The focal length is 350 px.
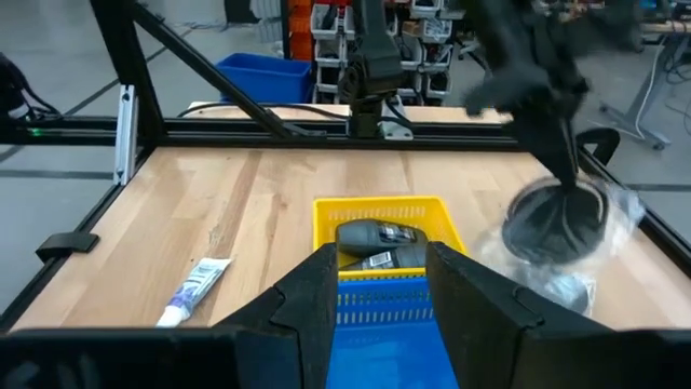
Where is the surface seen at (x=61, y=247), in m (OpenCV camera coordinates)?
(-0.328, 0.060, 0.397)

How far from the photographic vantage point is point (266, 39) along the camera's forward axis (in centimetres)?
246.7

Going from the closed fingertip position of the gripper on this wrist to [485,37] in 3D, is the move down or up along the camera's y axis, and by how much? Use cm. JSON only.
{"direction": "up", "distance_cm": 15.7}

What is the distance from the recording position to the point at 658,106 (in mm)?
2803

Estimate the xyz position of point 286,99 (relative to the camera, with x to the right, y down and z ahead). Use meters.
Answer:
(-0.368, -0.588, 2.136)

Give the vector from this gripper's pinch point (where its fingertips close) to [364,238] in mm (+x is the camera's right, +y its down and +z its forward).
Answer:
(9, 28, 274)

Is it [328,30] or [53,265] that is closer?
[53,265]

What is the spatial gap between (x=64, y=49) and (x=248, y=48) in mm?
1785

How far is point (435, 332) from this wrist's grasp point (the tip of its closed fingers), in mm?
265

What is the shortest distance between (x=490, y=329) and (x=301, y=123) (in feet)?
1.937

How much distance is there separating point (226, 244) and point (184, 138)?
0.260 metres

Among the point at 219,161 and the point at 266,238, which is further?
the point at 219,161

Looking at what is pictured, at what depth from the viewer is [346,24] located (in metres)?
1.928

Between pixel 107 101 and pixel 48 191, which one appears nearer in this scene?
pixel 48 191

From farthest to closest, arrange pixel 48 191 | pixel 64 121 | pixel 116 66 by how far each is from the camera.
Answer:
pixel 48 191 > pixel 64 121 > pixel 116 66

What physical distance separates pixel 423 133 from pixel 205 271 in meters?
0.428

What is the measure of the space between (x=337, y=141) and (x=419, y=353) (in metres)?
0.372

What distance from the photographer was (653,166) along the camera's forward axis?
7.111 feet

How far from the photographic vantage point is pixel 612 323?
1.149 ft

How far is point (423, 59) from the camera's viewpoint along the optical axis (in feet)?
6.654

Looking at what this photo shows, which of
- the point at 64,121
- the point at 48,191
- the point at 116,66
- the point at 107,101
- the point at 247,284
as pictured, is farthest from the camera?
the point at 107,101

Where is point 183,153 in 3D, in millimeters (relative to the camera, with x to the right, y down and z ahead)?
(-270, -69, 574)

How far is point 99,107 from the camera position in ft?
8.070

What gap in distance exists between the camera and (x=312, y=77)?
7.190ft

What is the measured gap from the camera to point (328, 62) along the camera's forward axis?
2.036m

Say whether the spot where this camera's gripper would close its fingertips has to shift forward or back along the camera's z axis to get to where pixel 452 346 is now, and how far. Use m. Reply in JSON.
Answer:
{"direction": "back", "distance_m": 0.024}

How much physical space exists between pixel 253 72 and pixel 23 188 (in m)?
1.339
